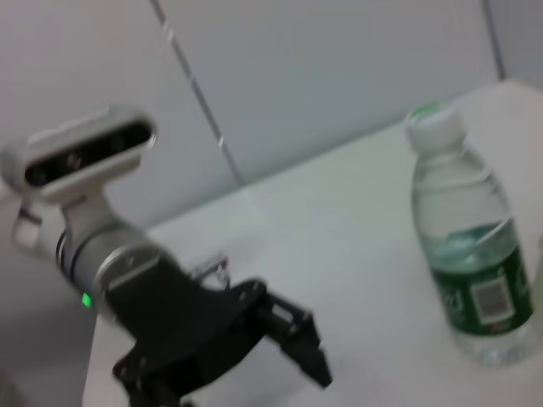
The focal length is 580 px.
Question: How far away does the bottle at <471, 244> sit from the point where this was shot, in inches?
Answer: Approximately 13.7 inches

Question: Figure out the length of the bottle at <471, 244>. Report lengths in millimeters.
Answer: Approximately 178 millimeters

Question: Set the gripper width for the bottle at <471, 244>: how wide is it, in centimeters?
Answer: Approximately 5.6 centimeters

